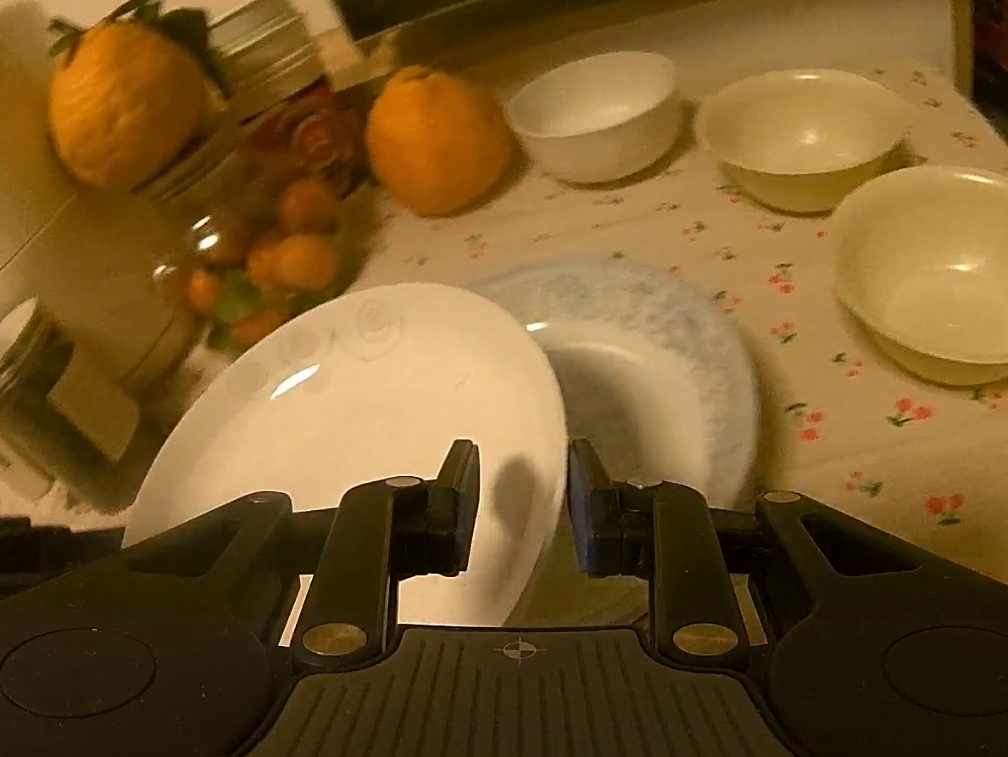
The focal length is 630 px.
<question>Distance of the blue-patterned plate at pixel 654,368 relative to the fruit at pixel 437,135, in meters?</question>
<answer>around 0.210 m</answer>
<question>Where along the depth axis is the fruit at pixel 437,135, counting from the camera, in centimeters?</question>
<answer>around 37.6 cm</answer>
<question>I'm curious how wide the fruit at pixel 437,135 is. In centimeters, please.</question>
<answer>around 9.5 cm</answer>
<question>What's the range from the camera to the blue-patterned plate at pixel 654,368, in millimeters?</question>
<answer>around 245 mm</answer>
